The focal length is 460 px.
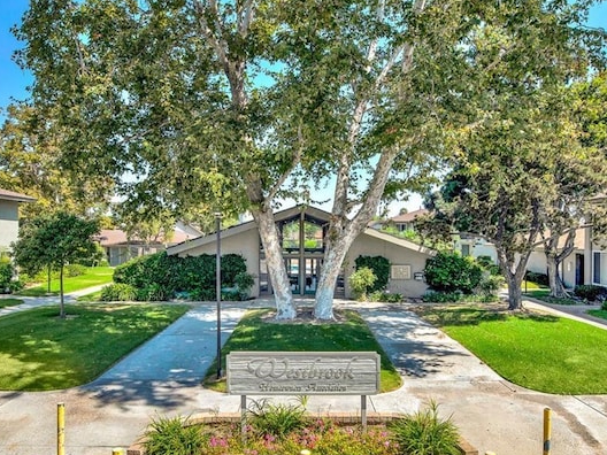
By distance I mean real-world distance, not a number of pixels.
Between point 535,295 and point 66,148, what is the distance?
915 inches

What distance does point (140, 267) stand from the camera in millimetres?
23052

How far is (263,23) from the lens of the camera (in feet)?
47.6

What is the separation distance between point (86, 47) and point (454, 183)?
15.5m

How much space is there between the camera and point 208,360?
12.1 meters

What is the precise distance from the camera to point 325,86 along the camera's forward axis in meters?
11.8

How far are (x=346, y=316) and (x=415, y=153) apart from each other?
6864mm

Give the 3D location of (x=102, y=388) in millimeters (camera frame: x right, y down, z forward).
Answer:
(-4275, 3441, 9779)

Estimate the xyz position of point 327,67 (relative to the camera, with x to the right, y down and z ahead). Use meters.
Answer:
(0.58, -3.99, 11.50)

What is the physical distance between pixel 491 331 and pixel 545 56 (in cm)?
859

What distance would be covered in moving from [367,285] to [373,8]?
12459 millimetres

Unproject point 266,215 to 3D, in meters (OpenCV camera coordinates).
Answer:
(-1.30, -0.42, 15.97)

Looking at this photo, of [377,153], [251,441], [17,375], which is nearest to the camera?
[251,441]

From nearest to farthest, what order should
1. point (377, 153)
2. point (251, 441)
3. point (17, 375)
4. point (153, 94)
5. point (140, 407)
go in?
point (251, 441) < point (140, 407) < point (17, 375) < point (153, 94) < point (377, 153)

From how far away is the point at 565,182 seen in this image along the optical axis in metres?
18.0

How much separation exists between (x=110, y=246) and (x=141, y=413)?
136 ft

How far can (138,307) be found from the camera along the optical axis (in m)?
20.1

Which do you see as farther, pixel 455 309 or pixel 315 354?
pixel 455 309

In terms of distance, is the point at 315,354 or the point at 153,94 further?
the point at 153,94

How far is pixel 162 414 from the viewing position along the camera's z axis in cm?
843

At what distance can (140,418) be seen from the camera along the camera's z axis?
8.19 m

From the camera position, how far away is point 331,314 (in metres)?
16.9

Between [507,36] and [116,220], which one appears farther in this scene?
[116,220]
